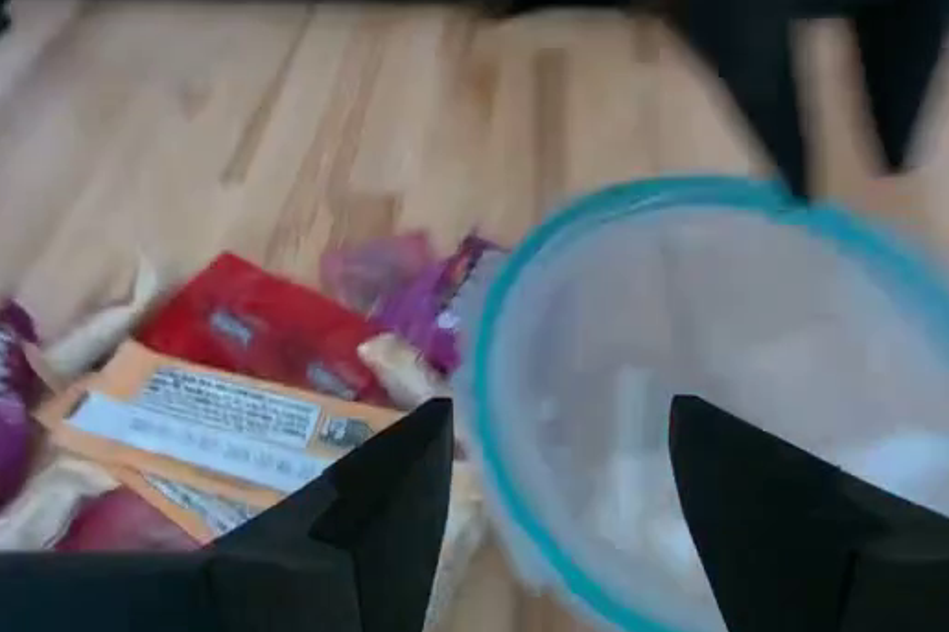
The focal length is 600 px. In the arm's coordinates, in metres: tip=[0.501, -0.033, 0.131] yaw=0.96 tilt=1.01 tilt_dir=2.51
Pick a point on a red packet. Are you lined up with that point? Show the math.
Red packet: at (247, 323)
Where the gripper would land if lowered straight down: (529, 595)
Offset right in the image: about -0.125 m
Offset up in the image: about 0.109 m
Image right, in the arm's axes = (cos(yaw), sin(yaw)) = (cos(0.96), sin(0.96)) = (0.574, 0.819)
Image up, in the arm's axes = (-sin(yaw), cos(yaw)) = (-0.819, 0.574)
Move = offset right * image right + offset up * image up = -0.125 * (0.574, 0.819) + 0.109 * (-0.819, 0.574) = (-0.161, -0.040) m
New position = tip + move = (0.501, -0.033) + (-0.161, -0.040) = (0.340, -0.073) m
Length of the move = sqrt((-0.161)^2 + (-0.040)^2) = 0.166 m
Lined up (within 0.02 m)? 0.166 >= 0.02, so no
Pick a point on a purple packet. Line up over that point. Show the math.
Purple packet: at (421, 310)
Where the gripper would land if lowered straight down: (529, 595)
Offset right in the image: about -0.049 m
Offset up in the image: about 0.118 m
Image right, in the arm's axes = (cos(yaw), sin(yaw)) = (cos(0.96), sin(0.96)) = (0.574, 0.819)
Image up, in the arm's axes = (-sin(yaw), cos(yaw)) = (-0.819, 0.574)
Move = offset right * image right + offset up * image up = -0.049 * (0.574, 0.819) + 0.118 * (-0.819, 0.574) = (-0.125, 0.028) m
New position = tip + move = (0.501, -0.033) + (-0.125, 0.028) = (0.376, -0.005) m
Length of the move = sqrt((-0.125)^2 + 0.028^2) = 0.128 m
Lined up before moving (within 0.02 m)? 0.128 >= 0.02, so no
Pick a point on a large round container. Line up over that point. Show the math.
Large round container: at (726, 295)
Where the gripper would land if lowered straight down: (529, 595)
Offset right in the image: about 0.097 m
Offset up in the image: about 0.133 m
Image right, in the arm's axes = (cos(yaw), sin(yaw)) = (cos(0.96), sin(0.96)) = (0.574, 0.819)
Image up, in the arm's axes = (-sin(yaw), cos(yaw)) = (-0.819, 0.574)
Move = offset right * image right + offset up * image up = 0.097 * (0.574, 0.819) + 0.133 * (-0.819, 0.574) = (-0.053, 0.156) m
New position = tip + move = (0.501, -0.033) + (-0.053, 0.156) = (0.448, 0.123) m
Length of the move = sqrt((-0.053)^2 + 0.156^2) = 0.165 m
Lined up before moving (within 0.02 m)? 0.165 >= 0.02, so no
